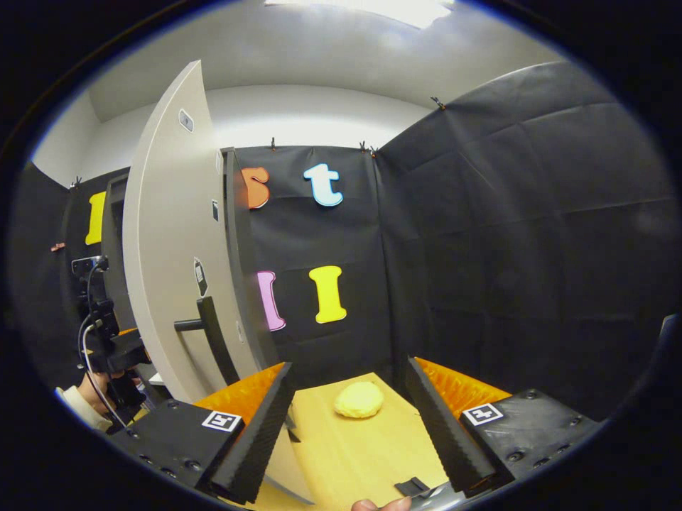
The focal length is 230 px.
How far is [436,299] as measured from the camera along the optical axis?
856 millimetres

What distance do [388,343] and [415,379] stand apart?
1.157m

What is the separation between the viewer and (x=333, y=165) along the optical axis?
118.2 cm

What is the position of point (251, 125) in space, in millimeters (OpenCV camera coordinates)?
(-548, -900, 1092)

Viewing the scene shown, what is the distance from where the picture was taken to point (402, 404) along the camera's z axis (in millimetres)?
570

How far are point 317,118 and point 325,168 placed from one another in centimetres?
50.8

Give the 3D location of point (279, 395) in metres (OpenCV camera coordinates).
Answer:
(-0.035, 0.089, 0.102)

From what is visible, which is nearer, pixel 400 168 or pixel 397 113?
pixel 400 168

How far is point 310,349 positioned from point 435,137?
1.229m

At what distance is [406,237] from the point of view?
1017 millimetres

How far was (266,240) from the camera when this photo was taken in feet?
3.312

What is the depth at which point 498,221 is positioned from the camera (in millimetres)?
578

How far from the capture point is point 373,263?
1.177 m

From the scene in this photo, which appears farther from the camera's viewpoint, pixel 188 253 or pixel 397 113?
pixel 397 113

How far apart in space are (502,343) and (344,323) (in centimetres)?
74.7

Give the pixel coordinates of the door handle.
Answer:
(212, 341)

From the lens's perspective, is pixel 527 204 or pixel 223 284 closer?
pixel 223 284

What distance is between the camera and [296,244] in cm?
105.9
